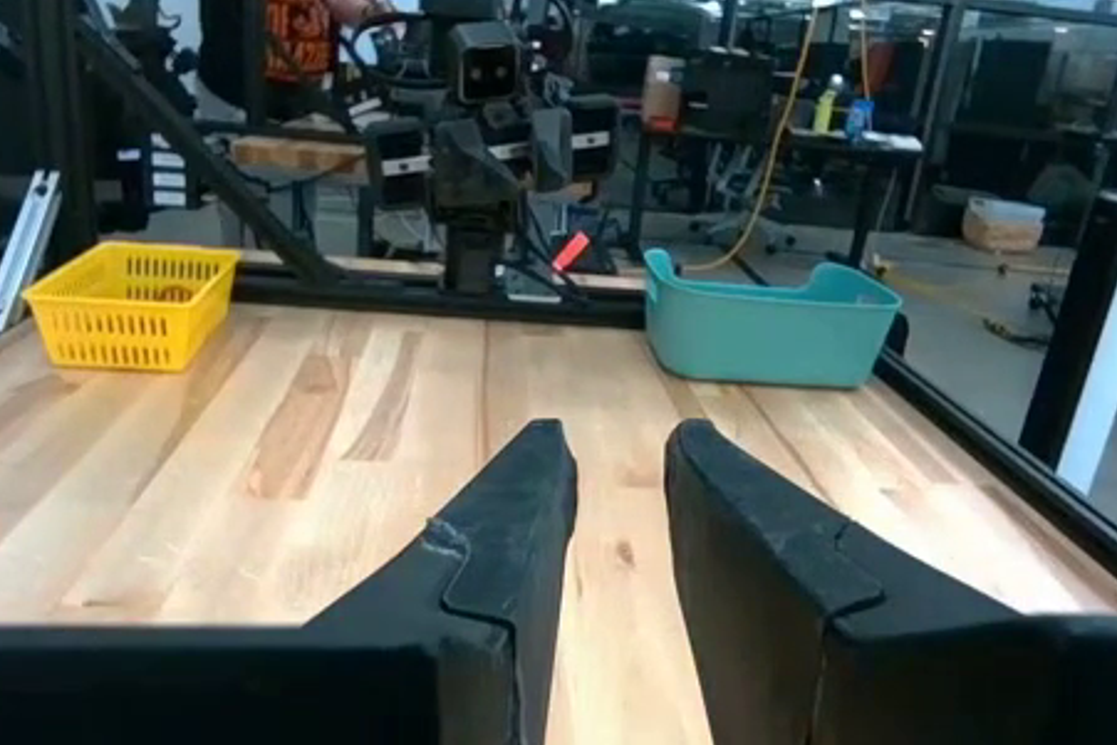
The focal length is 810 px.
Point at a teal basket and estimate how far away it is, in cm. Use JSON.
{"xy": [736, 332], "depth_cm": 64.2}
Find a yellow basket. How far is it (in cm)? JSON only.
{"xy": [130, 303], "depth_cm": 54.8}
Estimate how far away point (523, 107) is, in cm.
58.5
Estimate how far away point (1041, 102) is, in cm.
462.4
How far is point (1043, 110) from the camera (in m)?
4.63
